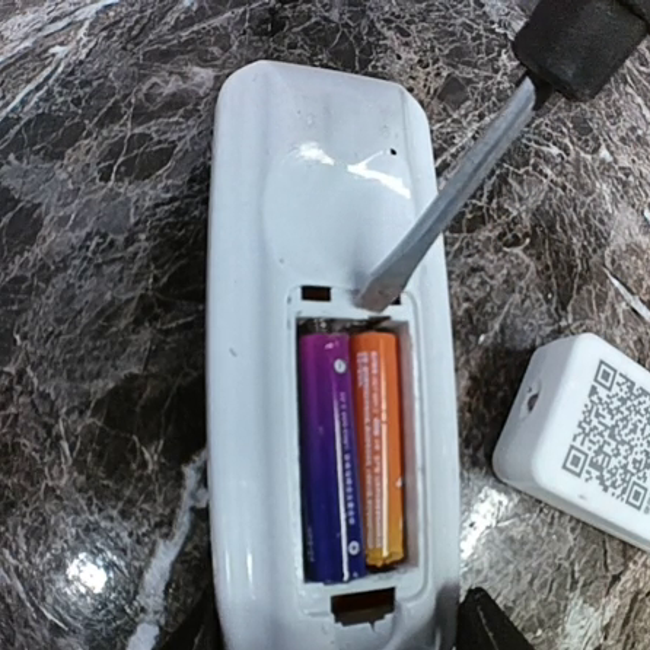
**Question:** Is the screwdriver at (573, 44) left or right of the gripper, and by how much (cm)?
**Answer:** 2.6 centimetres right.

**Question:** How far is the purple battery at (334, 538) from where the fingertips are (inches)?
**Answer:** 1.0 inches.

